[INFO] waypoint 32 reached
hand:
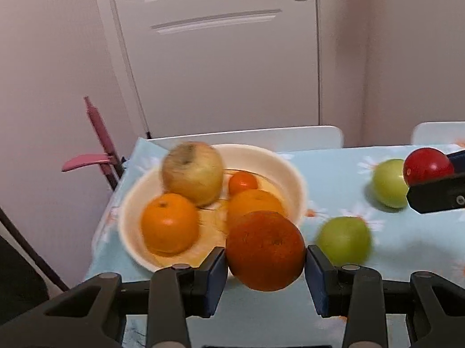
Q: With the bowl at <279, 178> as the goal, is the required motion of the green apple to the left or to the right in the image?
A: left
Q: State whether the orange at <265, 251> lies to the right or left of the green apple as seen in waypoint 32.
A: left
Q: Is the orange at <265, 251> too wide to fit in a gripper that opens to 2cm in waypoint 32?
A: yes
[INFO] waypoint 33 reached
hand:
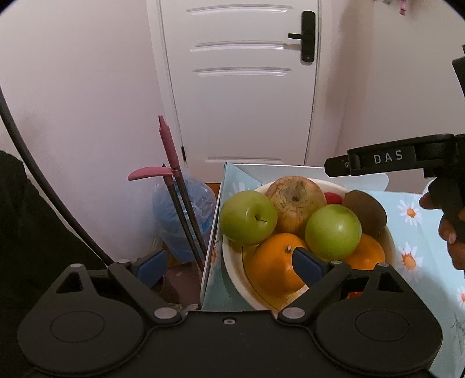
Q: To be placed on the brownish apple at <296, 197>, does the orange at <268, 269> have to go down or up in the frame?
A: up
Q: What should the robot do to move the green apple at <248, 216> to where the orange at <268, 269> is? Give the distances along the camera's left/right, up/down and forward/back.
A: 1.8cm to the right, 4.7cm down and 0.7cm back
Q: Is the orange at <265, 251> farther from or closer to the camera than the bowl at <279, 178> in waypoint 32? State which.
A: closer
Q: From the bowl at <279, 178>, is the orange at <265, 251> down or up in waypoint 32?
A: down
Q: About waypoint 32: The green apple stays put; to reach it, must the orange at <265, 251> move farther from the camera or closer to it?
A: farther
